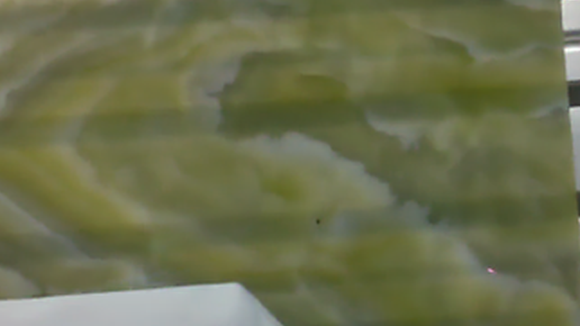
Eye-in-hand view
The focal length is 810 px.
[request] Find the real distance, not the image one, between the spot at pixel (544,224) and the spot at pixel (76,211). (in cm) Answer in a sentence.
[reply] The distance of the spot at pixel (544,224) from the spot at pixel (76,211) is about 16.2 centimeters.
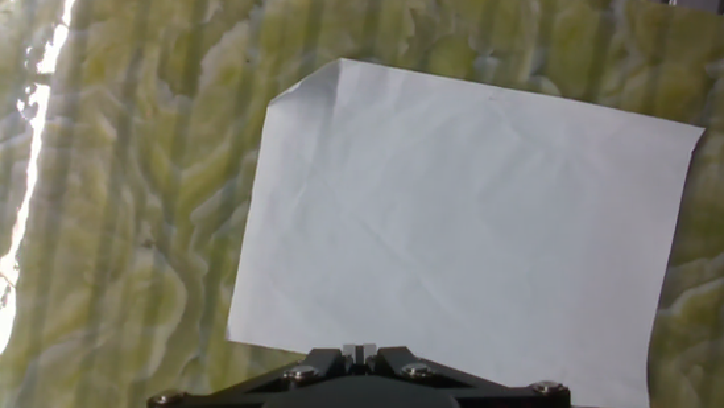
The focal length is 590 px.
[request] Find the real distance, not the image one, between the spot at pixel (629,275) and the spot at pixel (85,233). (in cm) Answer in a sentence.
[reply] The distance of the spot at pixel (629,275) from the spot at pixel (85,233) is about 38.2 centimeters.
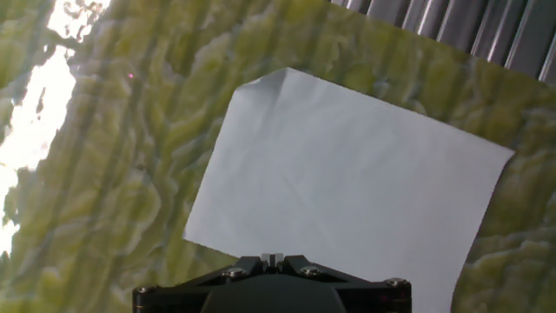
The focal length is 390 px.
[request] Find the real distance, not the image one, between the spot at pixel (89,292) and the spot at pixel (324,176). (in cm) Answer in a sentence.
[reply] The distance of the spot at pixel (89,292) from the spot at pixel (324,176) is about 28.0 centimeters.
